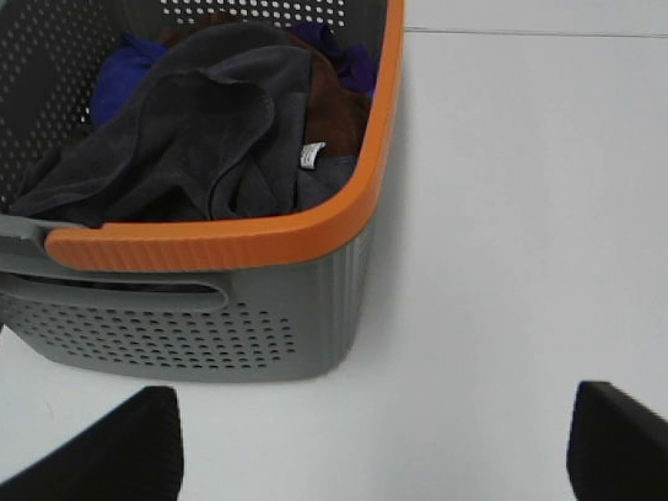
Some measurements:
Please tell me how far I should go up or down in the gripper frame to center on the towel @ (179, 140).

0.3 cm up

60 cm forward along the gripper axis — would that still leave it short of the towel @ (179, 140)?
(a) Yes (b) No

b

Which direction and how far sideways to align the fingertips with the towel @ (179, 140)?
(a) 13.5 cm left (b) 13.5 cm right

a

